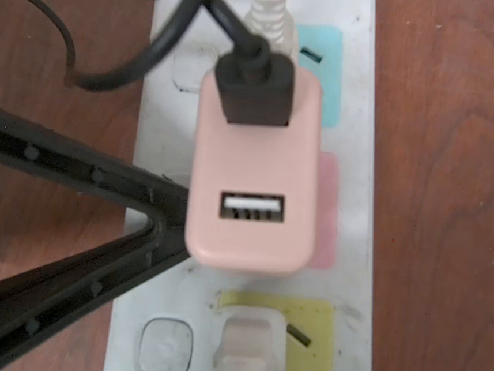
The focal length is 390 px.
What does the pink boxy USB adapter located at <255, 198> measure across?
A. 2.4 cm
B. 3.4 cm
A.
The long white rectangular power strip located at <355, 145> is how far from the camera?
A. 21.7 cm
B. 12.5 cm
B.
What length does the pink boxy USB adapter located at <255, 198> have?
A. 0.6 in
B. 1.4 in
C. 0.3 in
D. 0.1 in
B.
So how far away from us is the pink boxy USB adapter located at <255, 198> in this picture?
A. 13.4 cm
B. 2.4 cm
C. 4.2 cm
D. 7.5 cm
D.
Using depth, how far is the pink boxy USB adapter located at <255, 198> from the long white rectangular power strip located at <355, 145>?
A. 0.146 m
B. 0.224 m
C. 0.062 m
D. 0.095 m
C.
